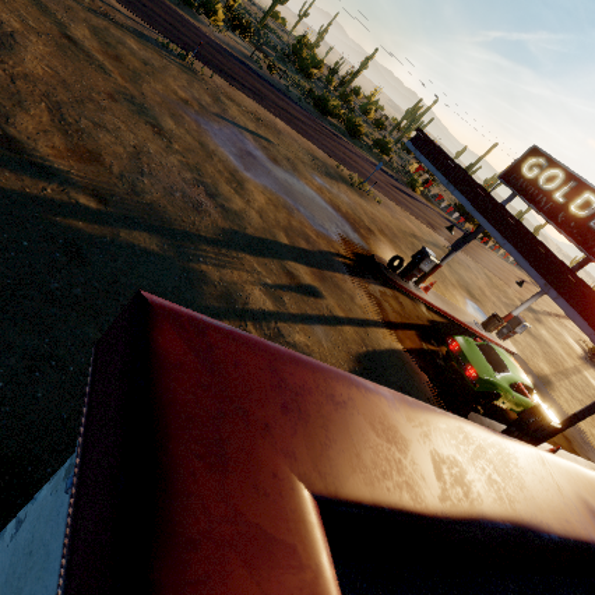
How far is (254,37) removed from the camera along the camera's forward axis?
4035 centimetres

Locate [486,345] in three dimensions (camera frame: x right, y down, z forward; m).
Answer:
(6.30, 1.51, 15.80)

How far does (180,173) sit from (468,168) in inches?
2523

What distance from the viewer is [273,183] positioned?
1629 cm

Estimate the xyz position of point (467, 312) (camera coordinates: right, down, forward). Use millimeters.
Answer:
(8255, 573, 22865)

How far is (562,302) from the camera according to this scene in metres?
11.3

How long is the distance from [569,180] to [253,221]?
9.93m

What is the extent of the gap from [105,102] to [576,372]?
33337 mm

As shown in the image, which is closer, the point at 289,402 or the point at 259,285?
the point at 289,402

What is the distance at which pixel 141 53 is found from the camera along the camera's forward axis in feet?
52.3

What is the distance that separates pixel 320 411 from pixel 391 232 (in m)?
23.7

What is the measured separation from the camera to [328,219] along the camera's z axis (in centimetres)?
1801

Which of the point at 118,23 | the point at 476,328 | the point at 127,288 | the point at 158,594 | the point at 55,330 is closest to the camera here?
the point at 158,594

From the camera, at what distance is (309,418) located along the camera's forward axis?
36.3 inches

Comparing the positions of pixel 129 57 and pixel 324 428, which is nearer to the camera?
pixel 324 428

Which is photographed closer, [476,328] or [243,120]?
[243,120]

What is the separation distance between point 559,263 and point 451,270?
651 inches

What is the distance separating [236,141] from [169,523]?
17.5m

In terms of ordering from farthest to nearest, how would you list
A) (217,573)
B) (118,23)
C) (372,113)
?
(372,113) → (118,23) → (217,573)

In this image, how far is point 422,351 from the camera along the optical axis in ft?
49.6

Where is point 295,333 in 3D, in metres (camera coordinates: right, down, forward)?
(-0.09, 0.75, 10.22)

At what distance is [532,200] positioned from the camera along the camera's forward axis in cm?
1494

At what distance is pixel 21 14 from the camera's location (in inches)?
452
